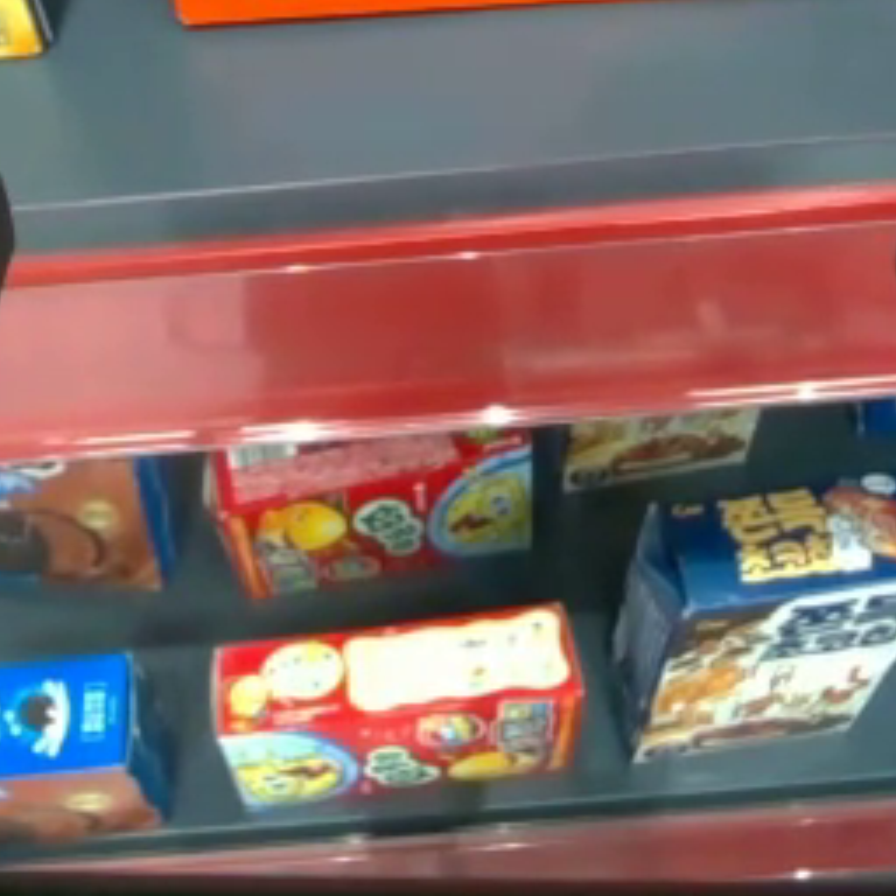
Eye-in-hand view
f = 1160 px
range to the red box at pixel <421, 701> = 43.8 cm
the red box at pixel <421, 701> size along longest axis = 14.1 cm
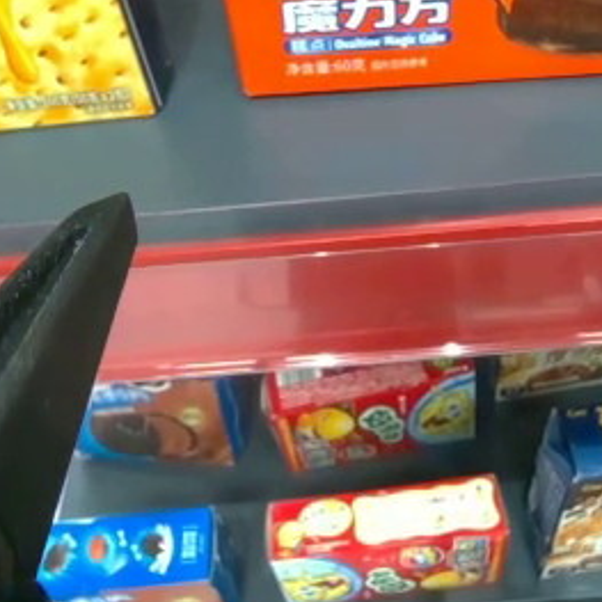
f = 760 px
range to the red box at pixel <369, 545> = 43.7 cm
